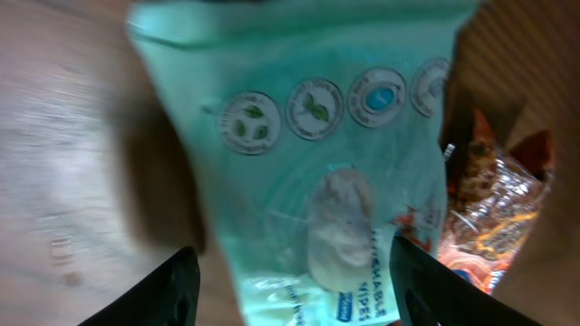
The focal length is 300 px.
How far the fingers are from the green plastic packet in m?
Around 0.060 m.

